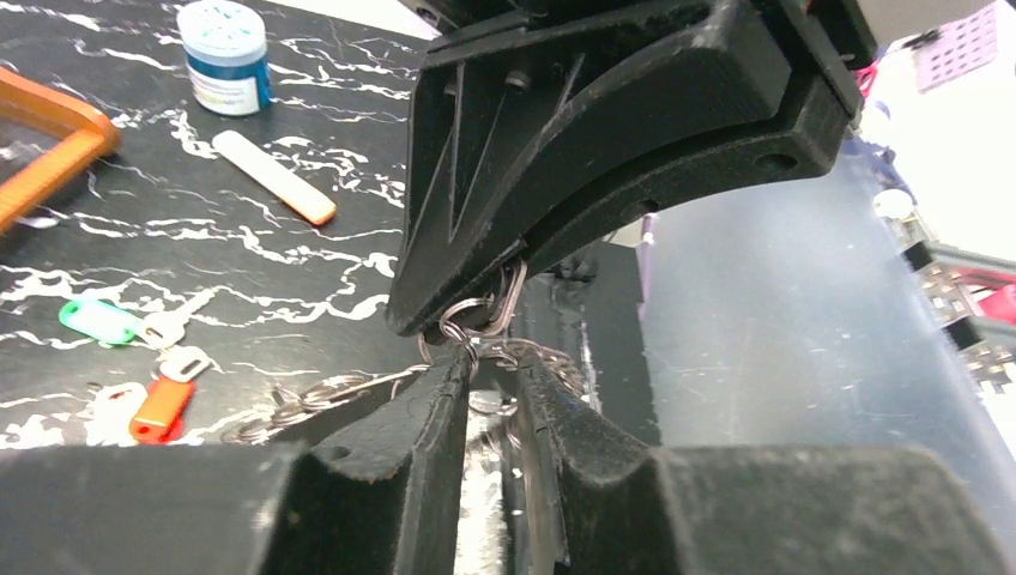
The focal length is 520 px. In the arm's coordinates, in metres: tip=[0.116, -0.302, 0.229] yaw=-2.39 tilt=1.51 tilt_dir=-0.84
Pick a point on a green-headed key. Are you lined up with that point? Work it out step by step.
Green-headed key: at (97, 320)
Spot straight below the gripper: (399, 520)
Offset right in the picture ≈ -0.205 m
Offset up in the picture ≈ 0.104 m
Picture right, in the arm's axes = (cos(yaw), sin(yaw)) = (cos(-2.39), sin(-2.39)) = (-0.731, -0.683)
Picture up, in the arm's axes = (-sin(yaw), cos(yaw)) = (0.683, -0.731)
Move = offset right * picture right + offset up * picture up = -0.205 * (-0.731, -0.683) + 0.104 * (0.683, -0.731) = (0.221, 0.064) m
Goal = tip + move = (0.116, -0.302) + (0.221, 0.064) = (0.337, -0.238) m
Distance to move = sqrt(0.221^2 + 0.064^2) = 0.230 m
Lined up (within 0.02 m)? 0.230 >= 0.02, so no
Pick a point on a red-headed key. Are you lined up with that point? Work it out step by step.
Red-headed key: at (161, 406)
Spot straight below the gripper: (399, 520)
Offset right in the picture ≈ -0.149 m
Offset up in the picture ≈ 0.052 m
Picture right, in the arm's axes = (cos(yaw), sin(yaw)) = (cos(-2.39), sin(-2.39)) = (-0.731, -0.683)
Picture up, in the arm's axes = (-sin(yaw), cos(yaw)) = (0.683, -0.731)
Move = offset right * picture right + offset up * picture up = -0.149 * (-0.731, -0.683) + 0.052 * (0.683, -0.731) = (0.144, 0.064) m
Goal = tip + move = (0.116, -0.302) + (0.144, 0.064) = (0.260, -0.238) m
Distance to move = sqrt(0.144^2 + 0.064^2) = 0.158 m
Lined up (within 0.02 m)? 0.158 >= 0.02, so no
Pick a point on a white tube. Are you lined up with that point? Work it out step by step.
White tube: at (274, 177)
Spot straight below the gripper: (399, 520)
Offset right in the picture ≈ -0.132 m
Offset up in the picture ≈ 0.249 m
Picture right, in the arm's axes = (cos(yaw), sin(yaw)) = (cos(-2.39), sin(-2.39)) = (-0.731, -0.683)
Picture up, in the arm's axes = (-sin(yaw), cos(yaw)) = (0.683, -0.731)
Move = offset right * picture right + offset up * picture up = -0.132 * (-0.731, -0.683) + 0.249 * (0.683, -0.731) = (0.267, -0.092) m
Goal = tip + move = (0.116, -0.302) + (0.267, -0.092) = (0.383, -0.394) m
Distance to move = sqrt(0.267^2 + (-0.092)^2) = 0.282 m
Lined up (within 0.02 m)? 0.282 >= 0.02, so no
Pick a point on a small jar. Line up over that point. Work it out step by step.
Small jar: at (223, 54)
Spot straight below the gripper: (399, 520)
Offset right in the picture ≈ -0.188 m
Offset up in the picture ≈ 0.325 m
Picture right, in the arm's axes = (cos(yaw), sin(yaw)) = (cos(-2.39), sin(-2.39)) = (-0.731, -0.683)
Picture up, in the arm's axes = (-sin(yaw), cos(yaw)) = (0.683, -0.731)
Move = offset right * picture right + offset up * picture up = -0.188 * (-0.731, -0.683) + 0.325 * (0.683, -0.731) = (0.359, -0.109) m
Goal = tip + move = (0.116, -0.302) + (0.359, -0.109) = (0.475, -0.411) m
Distance to move = sqrt(0.359^2 + (-0.109)^2) = 0.375 m
Lined up before moving (within 0.02 m)? 0.375 >= 0.02, so no
